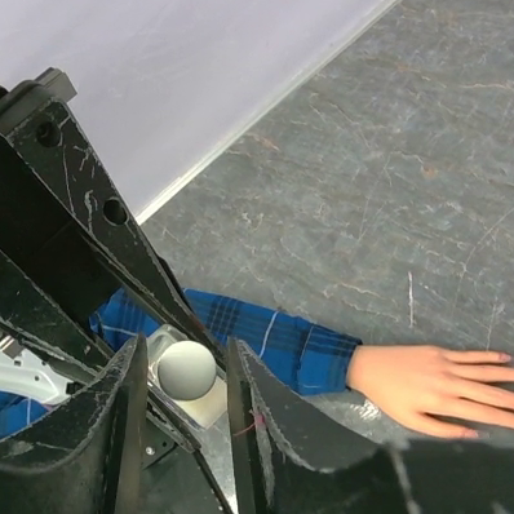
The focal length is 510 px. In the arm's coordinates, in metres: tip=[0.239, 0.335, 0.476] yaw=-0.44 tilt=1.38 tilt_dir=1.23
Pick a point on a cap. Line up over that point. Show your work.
Cap: pixel (186, 370)
Spot straight below the gripper: (187, 349)
Gap right in the picture ≈ 0.003 m
Gap up in the picture ≈ -0.009 m
Picture right, in the arm's axes = (cos(yaw), sin(yaw)) = (cos(-0.44), sin(-0.44)) = (0.905, -0.426)
Picture up, in the arm's axes = (-sin(yaw), cos(yaw)) = (0.426, 0.905)
Move = gap right · picture right + gap up · picture up = 0.003 · (0.905, -0.426) + (-0.009) · (0.426, 0.905) = (-0.001, -0.009) m
Goal = tip + move = (0.239, 0.335) + (-0.001, -0.009) = (0.238, 0.326) m
Distance to move = √((-0.001)² + (-0.009)²) = 0.009 m
Already lined up (within 0.02 m)? 0.009 < 0.02, so yes
